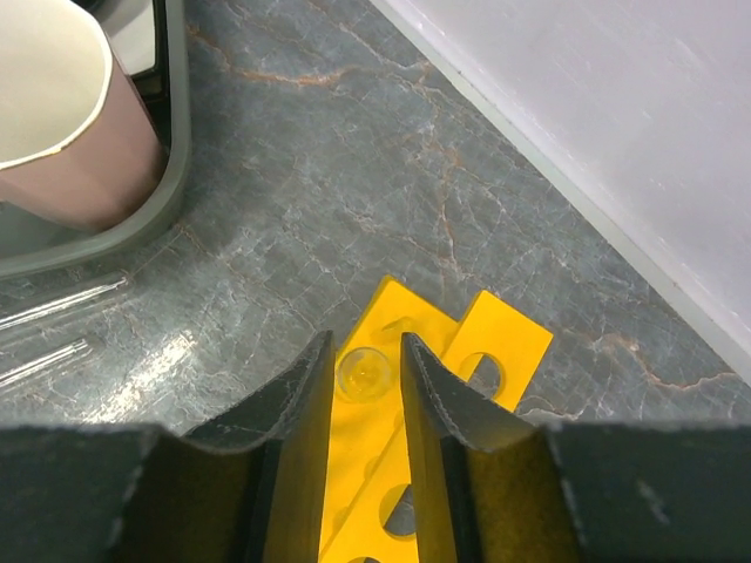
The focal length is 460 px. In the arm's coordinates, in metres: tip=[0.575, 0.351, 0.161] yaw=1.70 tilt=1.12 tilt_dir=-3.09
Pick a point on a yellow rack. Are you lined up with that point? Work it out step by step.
Yellow rack: pixel (507, 334)
Where the gripper would land if lowered vertically: (335, 371)
Error right in the image ≈ 0.070 m
Error up in the image ≈ 0.011 m
Image right, in the arm's axes = (cos(yaw), sin(yaw)) = (cos(1.70), sin(1.70)) = (-0.129, 0.992)
Image up, in the arm's axes = (-sin(yaw), cos(yaw)) = (-0.992, -0.129)
Move = error right × image right + error up × image up = 0.070 × (-0.129, 0.992) + 0.011 × (-0.992, -0.129) = (-0.020, 0.068) m
New position = tip + move = (0.575, 0.351) + (-0.020, 0.068) = (0.555, 0.419) m
Distance to move = √((-0.020)² + 0.068²) = 0.071 m
Lined up (within 0.02 m)? 0.071 ≥ 0.02, so no
